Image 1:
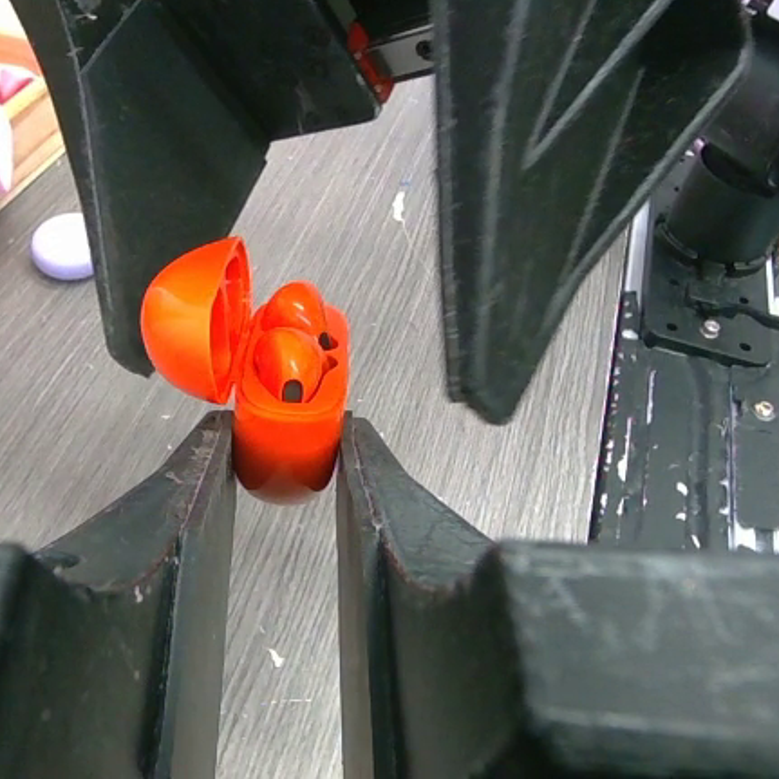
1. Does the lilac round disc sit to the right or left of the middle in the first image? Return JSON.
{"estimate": "left"}
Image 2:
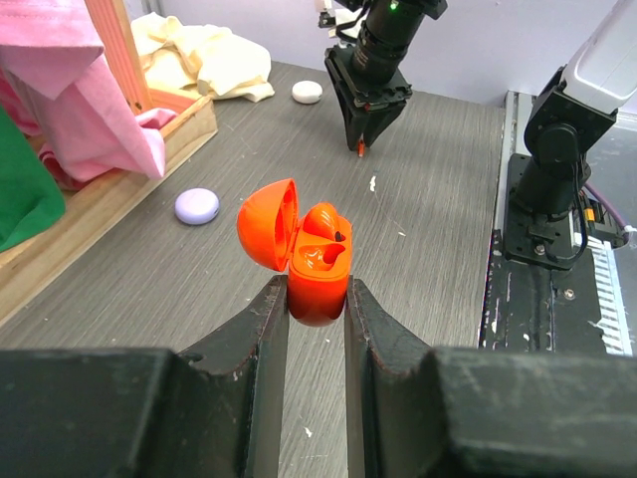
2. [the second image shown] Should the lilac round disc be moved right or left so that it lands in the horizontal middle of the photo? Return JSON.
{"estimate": "right"}
